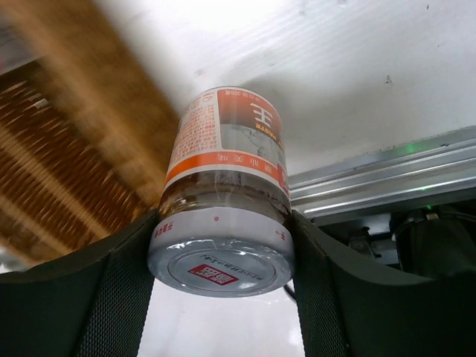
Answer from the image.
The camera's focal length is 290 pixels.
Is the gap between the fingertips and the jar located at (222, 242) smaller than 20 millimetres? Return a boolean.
false
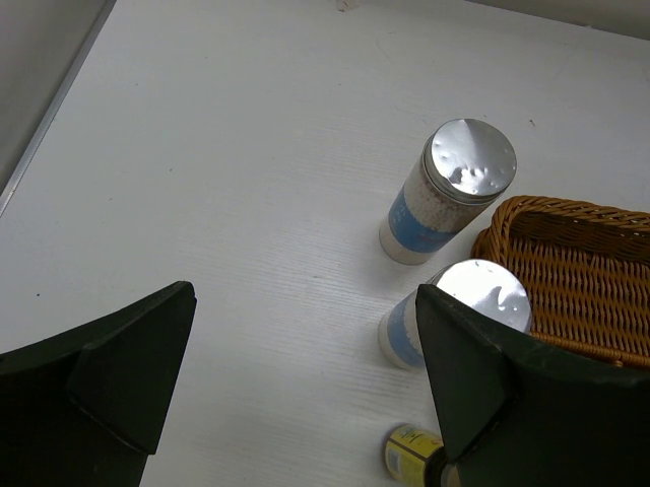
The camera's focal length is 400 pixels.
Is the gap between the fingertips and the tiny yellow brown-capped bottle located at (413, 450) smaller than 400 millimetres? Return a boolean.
true
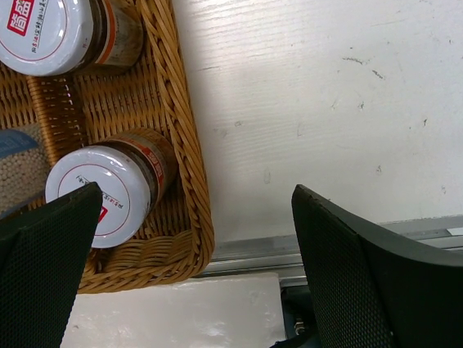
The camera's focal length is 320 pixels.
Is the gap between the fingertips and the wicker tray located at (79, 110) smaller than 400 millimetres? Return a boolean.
true
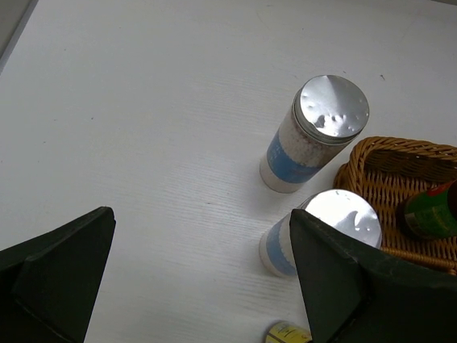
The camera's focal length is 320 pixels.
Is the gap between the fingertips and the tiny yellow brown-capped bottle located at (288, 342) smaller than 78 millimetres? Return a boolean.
false
